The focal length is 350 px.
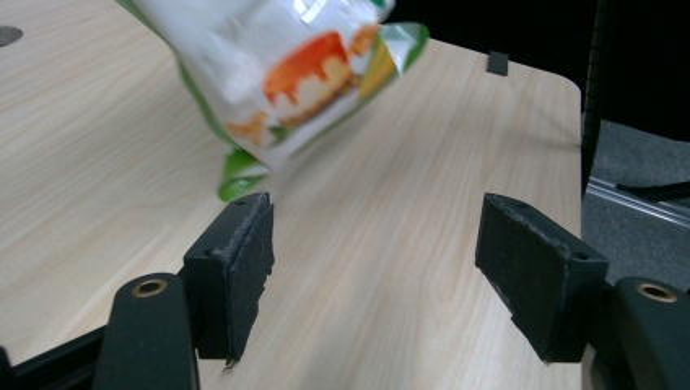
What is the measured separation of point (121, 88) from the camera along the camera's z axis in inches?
11.18

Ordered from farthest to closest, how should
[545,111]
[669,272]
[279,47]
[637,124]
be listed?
[637,124] > [669,272] > [545,111] > [279,47]

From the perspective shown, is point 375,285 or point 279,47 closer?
point 279,47

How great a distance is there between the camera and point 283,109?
0.507ft

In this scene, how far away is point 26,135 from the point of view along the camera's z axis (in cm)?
24.0

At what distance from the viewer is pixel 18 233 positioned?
0.19 m

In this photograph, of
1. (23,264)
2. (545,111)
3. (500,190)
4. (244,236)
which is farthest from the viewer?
(545,111)

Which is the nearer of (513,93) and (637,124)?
(513,93)

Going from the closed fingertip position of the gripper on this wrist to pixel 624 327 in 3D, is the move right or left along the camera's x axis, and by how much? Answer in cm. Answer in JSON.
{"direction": "right", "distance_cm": 3.8}

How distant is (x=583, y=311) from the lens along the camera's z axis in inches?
2.75

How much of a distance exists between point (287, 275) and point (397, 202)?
86 mm

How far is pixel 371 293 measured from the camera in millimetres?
185

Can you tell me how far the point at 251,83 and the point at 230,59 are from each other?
0.040ft

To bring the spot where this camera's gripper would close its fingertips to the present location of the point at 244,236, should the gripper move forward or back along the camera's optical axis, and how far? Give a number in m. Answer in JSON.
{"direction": "back", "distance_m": 0.033}

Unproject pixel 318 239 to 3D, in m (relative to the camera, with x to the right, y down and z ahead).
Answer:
(-0.015, 0.026, 0.204)

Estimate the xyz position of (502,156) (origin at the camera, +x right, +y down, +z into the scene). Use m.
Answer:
(0.122, -0.029, 0.270)

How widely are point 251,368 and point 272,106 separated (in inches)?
4.57

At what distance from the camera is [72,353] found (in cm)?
5.8

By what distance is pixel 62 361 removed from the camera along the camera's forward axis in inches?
2.25

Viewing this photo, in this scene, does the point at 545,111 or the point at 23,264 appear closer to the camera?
the point at 23,264

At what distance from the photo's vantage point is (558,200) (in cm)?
24.3

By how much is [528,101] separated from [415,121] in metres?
0.12

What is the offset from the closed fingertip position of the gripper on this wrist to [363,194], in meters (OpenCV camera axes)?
(0.003, -0.007, 0.119)

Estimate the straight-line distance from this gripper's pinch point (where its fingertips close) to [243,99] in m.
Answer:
0.08

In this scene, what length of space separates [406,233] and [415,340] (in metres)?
0.06

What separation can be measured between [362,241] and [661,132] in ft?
4.88

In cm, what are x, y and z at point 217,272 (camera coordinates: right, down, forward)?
(-2.4, 1.5, 6.8)
